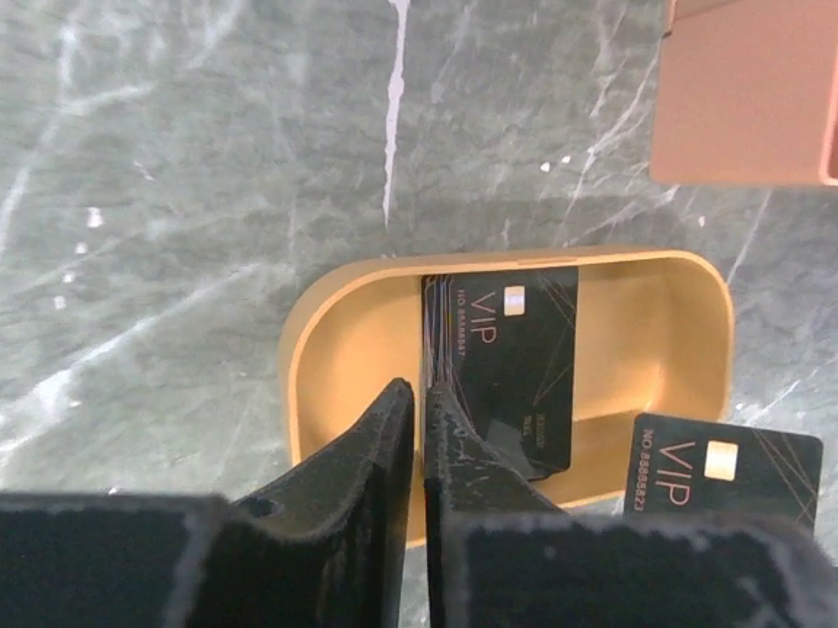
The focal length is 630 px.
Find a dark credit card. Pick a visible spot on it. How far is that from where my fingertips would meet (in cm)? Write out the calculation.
Where the fingertips would meet: pixel (419, 391), depth ≈ 14.9 cm
Dark credit card: pixel (703, 465), depth ≈ 18.8 cm
Forward = object depth - fingertip depth = 18.8 - 14.9 = 3.9 cm
Right of the fingertips ≈ 8.3 cm
Down from the fingertips ≈ 2.7 cm
Total distance = sqrt(forward^2 + right^2 + down^2) = sqrt(3.9^2 + 8.3^2 + 2.7^2) = 9.6 cm
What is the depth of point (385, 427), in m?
0.109
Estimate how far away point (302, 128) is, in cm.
22.7
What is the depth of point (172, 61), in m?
0.207
